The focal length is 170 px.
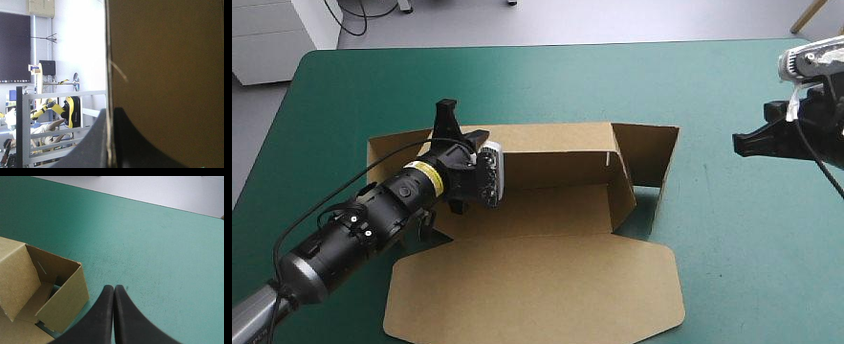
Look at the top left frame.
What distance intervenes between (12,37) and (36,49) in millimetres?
589

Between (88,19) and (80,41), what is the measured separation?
42.2 centimetres

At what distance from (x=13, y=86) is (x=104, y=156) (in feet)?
15.00

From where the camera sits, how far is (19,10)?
421.4cm

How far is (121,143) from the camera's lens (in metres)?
0.07

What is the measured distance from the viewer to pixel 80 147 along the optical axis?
72mm

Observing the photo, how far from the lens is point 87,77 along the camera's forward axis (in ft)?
8.68

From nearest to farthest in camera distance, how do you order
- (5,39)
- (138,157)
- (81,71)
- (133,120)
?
(138,157) < (133,120) < (81,71) < (5,39)

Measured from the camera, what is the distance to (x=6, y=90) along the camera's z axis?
3989 mm

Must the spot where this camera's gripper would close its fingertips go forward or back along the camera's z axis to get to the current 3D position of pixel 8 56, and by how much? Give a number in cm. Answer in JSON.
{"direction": "forward", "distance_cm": 393.3}

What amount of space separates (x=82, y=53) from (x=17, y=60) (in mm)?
2175

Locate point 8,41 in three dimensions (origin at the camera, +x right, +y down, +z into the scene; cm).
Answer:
(-237.9, -79.9, 406.9)

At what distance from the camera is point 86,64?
2688 mm

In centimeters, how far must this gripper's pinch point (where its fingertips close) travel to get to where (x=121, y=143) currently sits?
4.5

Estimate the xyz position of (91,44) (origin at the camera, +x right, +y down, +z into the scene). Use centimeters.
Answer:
(-27.2, -44.4, 251.8)

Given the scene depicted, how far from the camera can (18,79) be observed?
4.10 metres

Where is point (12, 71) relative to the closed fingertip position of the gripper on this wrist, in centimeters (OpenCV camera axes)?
(-227.8, -12.1, 395.1)

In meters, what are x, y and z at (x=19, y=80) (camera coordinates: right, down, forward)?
(-2.149, 0.124, 4.105)

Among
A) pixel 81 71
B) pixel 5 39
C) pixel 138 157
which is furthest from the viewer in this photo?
pixel 5 39

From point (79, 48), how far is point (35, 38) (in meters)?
1.95

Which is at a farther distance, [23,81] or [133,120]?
[23,81]

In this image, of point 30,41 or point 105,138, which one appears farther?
point 30,41

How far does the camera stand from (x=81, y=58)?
2888 mm

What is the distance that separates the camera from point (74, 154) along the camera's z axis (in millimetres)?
67

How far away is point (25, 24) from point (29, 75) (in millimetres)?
1233

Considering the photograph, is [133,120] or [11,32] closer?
[133,120]
